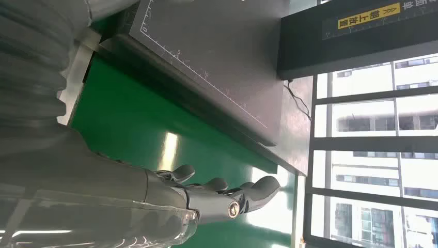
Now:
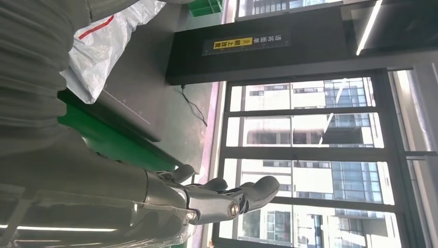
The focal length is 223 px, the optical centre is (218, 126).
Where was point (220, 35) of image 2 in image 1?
[347, 10]
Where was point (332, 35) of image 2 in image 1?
out of view
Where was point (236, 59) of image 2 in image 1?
[375, 37]
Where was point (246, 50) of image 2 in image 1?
[390, 23]
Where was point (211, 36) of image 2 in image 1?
[332, 14]
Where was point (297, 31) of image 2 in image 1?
out of view
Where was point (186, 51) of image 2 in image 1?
[300, 38]
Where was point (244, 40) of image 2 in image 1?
[386, 8]
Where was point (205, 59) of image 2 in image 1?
[328, 44]
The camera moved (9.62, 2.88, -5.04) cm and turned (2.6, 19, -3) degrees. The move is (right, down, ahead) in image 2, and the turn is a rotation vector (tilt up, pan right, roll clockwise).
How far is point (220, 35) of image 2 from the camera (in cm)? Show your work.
Same point in image 1: (347, 10)
Lens distortion: small
With the camera's turn undone = (347, 10) rotated by (-2.6, -19, 3) degrees = (265, 40)
Parallax in x = 265 − 220 = 45 px
Pixels from centre = 265 − 218 = 47 px
Depth = (focal length × move right − pixels from centre × move ahead) / parallax = (223 × 9.62 − 47 × (-5.04)) / 45 = (2145.26 − (-236.88)) / 45 = 2382.14 / 45 = 52.9 cm
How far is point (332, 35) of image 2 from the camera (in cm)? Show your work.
Same point in image 1: out of view, so can't triangulate
Depth ≈ 44.2 cm
